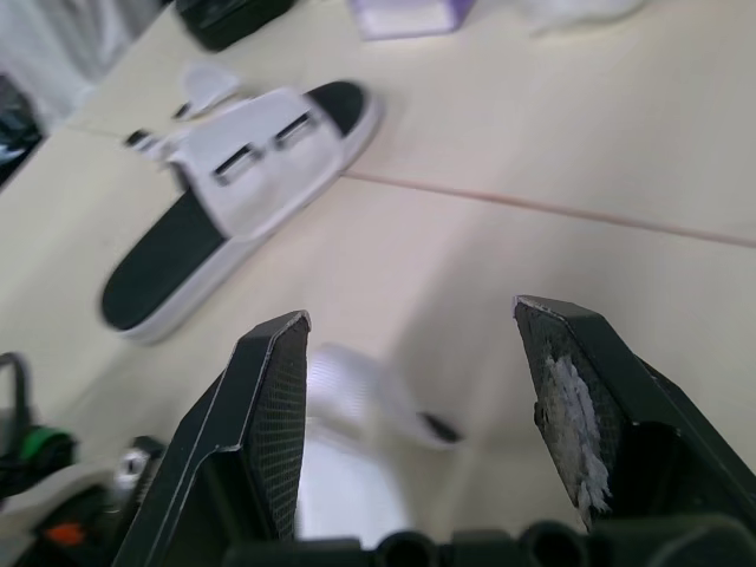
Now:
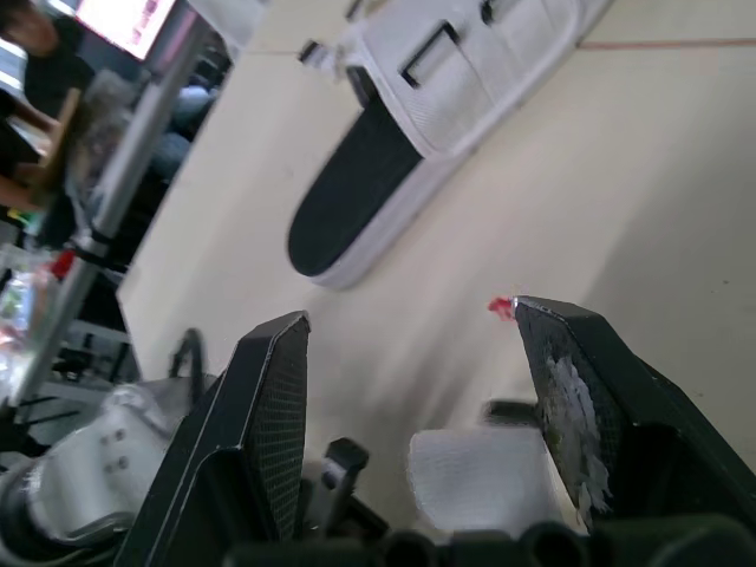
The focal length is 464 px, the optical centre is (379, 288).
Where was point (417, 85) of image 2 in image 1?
[225, 184]
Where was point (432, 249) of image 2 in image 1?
[233, 309]
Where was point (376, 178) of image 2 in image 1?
[189, 251]
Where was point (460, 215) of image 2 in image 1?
[256, 283]
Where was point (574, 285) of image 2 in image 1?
[330, 330]
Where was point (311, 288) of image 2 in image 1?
[119, 344]
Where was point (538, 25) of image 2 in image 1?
[313, 156]
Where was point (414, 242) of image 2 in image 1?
[218, 303]
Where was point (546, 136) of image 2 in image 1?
[319, 230]
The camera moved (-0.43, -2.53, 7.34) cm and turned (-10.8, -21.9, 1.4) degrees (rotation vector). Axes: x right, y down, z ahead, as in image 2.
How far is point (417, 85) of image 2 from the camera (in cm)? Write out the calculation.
In image 1: (225, 184)
Lens distortion: small
Without the rotation = (225, 184) rotated by (10.8, 21.9, -1.4) degrees = (401, 96)
Parallax in x = 401 - 417 = -16 px
Pixels from centre = 401 - 379 = 22 px
Depth = (focal length · move right - pixels from centre · move ahead) / parallax = (464 · (-0.43) - 22 · 7.34) / (-16) = (-199.52 - 161.48) / (-16) = -361 / (-16) = 22.6 cm
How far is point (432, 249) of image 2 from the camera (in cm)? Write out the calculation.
In image 1: (233, 309)
Lens distortion: small
Without the rotation = (233, 309) rotated by (10.8, 21.9, -1.4) degrees = (414, 222)
Parallax in y = 222 - 249 = -27 px
Pixels from centre = 222 - 288 = -66 px
Depth = (focal length · move down - pixels from centre · move ahead) / parallax = (464 · (-2.53) - (-66) · 7.34) / (-27) = (-1173.92 - (-484.44)) / (-27) = -689.48 / (-27) = 25.5 cm
